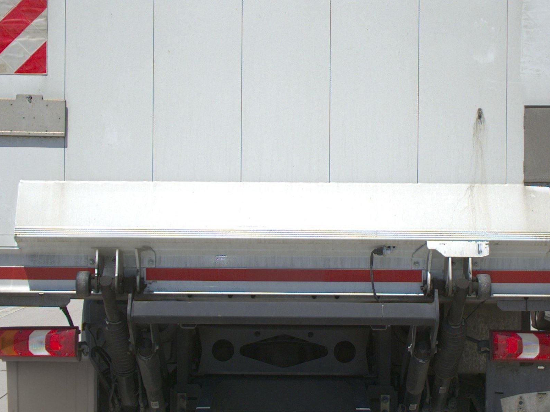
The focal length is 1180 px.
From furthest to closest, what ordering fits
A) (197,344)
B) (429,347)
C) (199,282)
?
1. (429,347)
2. (197,344)
3. (199,282)

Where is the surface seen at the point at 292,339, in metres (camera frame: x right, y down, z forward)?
(0.07, 0.58, 5.13)

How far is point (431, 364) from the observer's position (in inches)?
273

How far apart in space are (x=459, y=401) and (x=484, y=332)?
77cm

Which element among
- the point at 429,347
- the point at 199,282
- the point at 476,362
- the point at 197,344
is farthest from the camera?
the point at 429,347

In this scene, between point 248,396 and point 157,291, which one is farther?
point 248,396

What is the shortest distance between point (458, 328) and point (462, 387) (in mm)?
936

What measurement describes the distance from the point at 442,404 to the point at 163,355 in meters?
2.34

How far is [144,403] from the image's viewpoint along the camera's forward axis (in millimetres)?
4992

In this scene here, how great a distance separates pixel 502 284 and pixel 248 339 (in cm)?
114

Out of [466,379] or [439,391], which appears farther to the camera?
[466,379]

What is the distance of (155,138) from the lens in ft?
15.9

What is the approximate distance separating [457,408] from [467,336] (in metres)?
0.68

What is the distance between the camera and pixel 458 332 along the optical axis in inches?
228

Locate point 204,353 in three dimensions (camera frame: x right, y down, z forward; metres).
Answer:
(-0.33, 0.68, 5.42)

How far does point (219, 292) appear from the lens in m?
4.68

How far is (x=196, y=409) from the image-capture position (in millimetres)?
5121

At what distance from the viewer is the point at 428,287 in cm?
466

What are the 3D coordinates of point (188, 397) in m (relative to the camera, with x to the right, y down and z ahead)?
(-0.37, 0.81, 5.01)

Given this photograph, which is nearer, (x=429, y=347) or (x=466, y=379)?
(x=466, y=379)

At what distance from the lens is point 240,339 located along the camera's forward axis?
5.08m

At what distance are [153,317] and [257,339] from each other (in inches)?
77.4

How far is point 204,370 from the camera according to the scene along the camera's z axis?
5.43 meters
